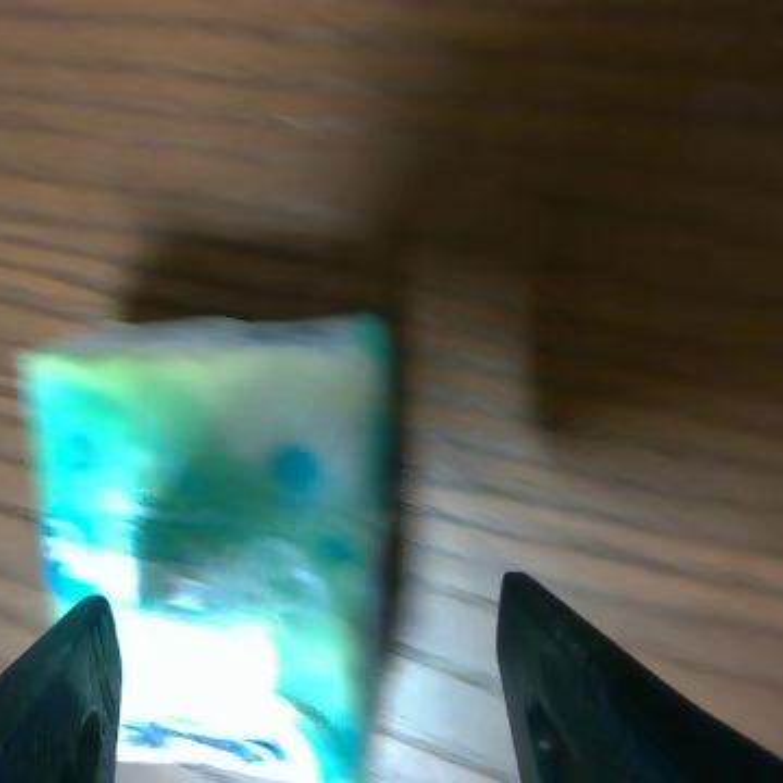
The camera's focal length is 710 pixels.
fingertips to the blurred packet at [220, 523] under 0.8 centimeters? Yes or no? No
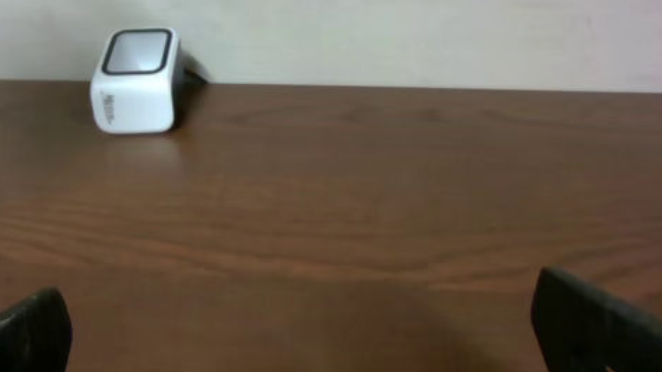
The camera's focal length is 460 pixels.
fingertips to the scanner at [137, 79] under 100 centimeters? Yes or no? Yes
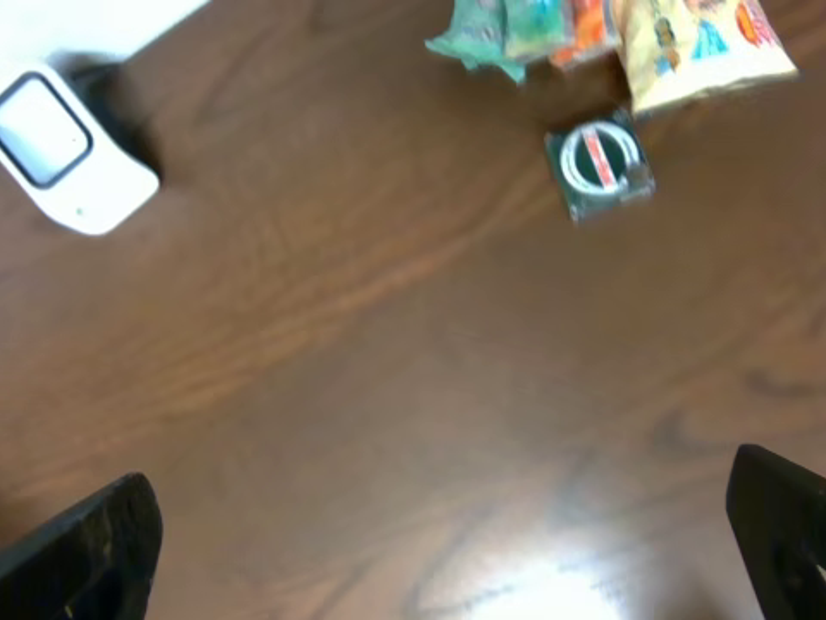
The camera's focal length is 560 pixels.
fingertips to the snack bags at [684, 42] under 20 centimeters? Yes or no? No
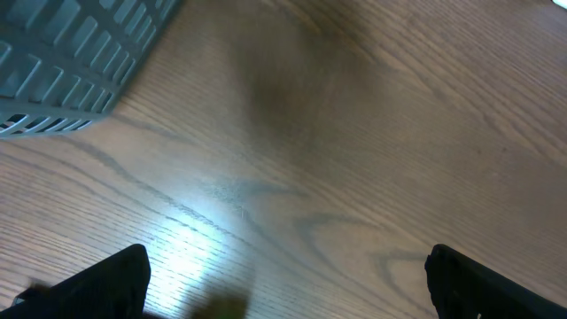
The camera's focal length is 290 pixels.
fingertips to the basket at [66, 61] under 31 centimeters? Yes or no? Yes
